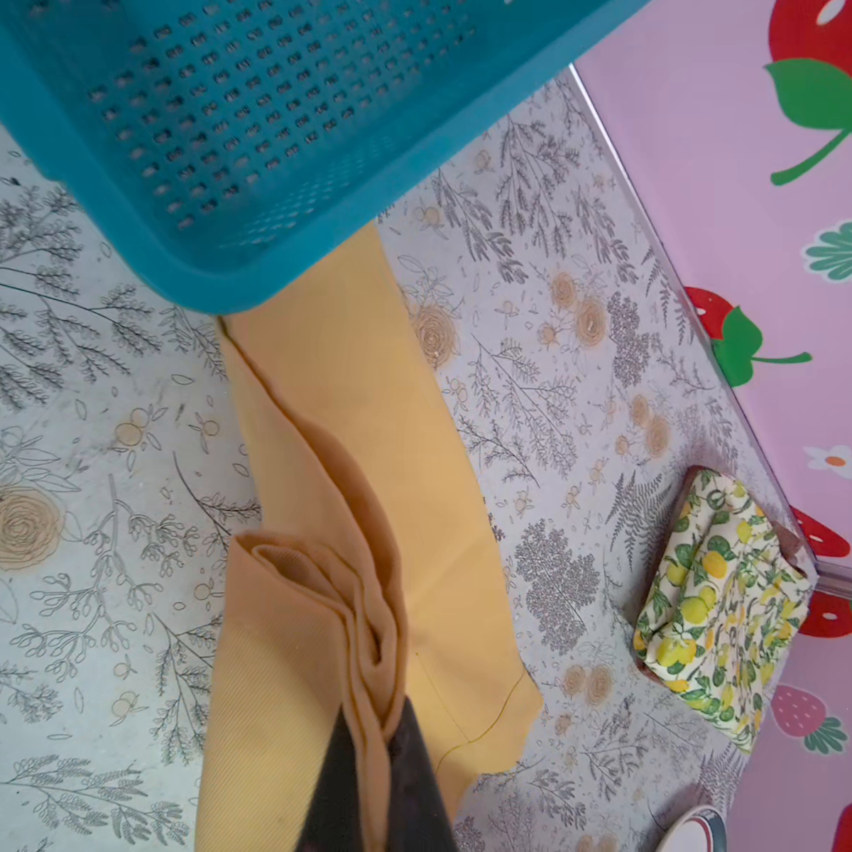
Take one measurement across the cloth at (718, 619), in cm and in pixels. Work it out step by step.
True size ≈ 19.8 cm
Opposite edges: (685, 701), (763, 512)
Size in the image = sqrt((763 - 685)^2 + (701 - 512)^2) = 204 px
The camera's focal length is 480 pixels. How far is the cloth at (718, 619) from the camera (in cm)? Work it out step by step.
Depth = focal length * true size / size in the image = 480 * 19.8 / 204 = 46.6 cm
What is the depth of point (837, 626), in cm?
71.5
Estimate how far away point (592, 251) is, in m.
0.414
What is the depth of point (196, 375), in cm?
26.7
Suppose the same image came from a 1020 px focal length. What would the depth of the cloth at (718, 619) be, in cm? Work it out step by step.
Depth = focal length * true size / size in the image = 1020 * 19.8 / 204 = 99.0 cm
